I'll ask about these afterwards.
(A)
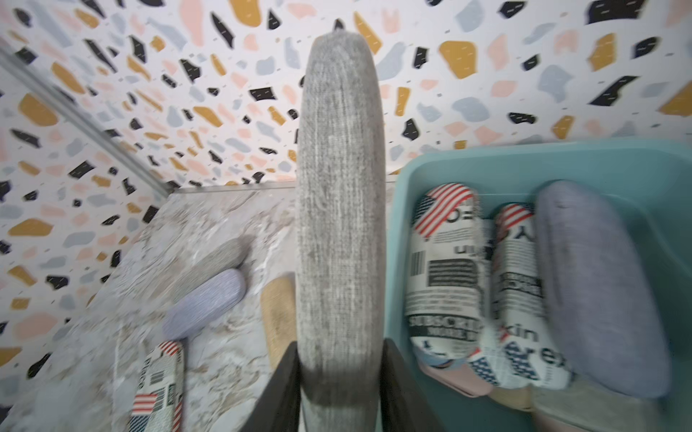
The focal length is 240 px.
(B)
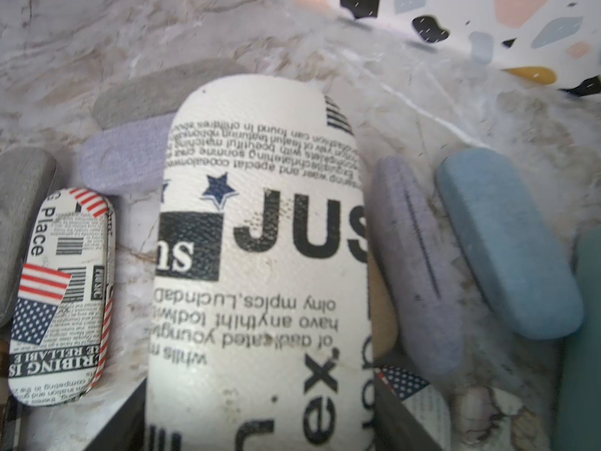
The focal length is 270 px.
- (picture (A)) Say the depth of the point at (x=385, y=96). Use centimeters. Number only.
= 41.3
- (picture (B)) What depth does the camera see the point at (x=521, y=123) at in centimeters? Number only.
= 34.2
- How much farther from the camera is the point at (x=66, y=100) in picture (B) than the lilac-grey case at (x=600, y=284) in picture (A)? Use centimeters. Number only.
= 12.1
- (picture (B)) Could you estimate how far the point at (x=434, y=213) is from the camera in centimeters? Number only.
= 29.0
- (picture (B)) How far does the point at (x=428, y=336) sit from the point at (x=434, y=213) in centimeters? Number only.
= 13.2
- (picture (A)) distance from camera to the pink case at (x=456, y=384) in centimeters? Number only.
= 23.2
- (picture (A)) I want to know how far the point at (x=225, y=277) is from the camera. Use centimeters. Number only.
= 44.7
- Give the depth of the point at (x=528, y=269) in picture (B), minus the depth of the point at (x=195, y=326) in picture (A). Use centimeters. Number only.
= -18.5
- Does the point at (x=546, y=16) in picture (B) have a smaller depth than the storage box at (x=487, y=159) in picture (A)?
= No.
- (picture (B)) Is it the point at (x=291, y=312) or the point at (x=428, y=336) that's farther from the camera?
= point at (x=428, y=336)
